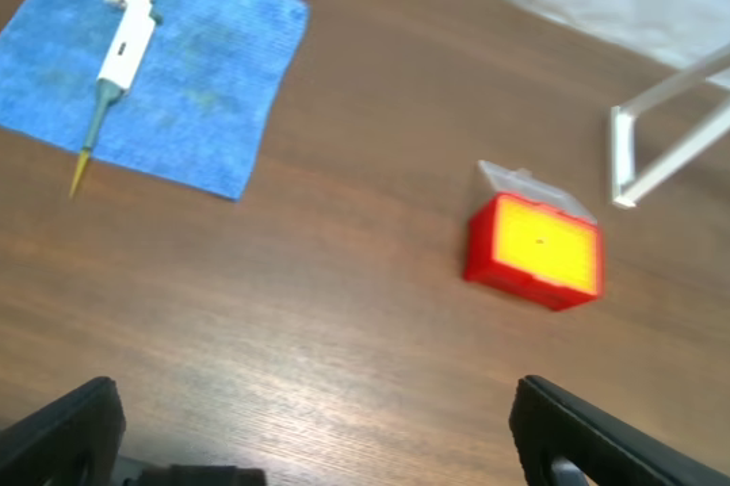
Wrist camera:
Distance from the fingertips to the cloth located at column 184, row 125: 42.9 cm.
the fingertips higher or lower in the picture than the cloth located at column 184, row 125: Lower.
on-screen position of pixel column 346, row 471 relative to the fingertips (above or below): Below.
